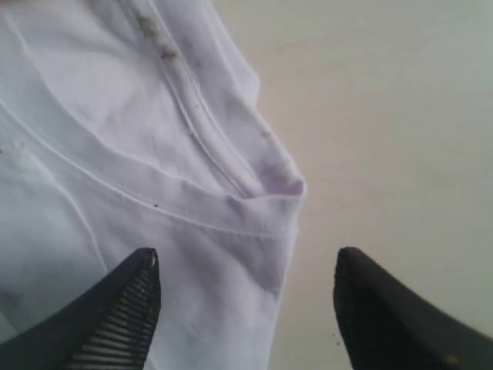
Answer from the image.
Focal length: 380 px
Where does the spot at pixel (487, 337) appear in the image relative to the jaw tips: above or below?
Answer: In the image, the spot at pixel (487, 337) is below the jaw tips.
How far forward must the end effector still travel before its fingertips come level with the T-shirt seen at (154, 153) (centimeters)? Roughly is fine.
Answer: It's 5 centimeters.
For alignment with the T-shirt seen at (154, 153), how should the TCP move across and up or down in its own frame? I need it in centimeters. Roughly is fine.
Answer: You'd move 4 centimeters to the left and 3 centimeters up.
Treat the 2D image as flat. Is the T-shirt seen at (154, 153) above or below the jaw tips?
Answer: In the 2D image, the T-shirt seen at (154, 153) is above the jaw tips.
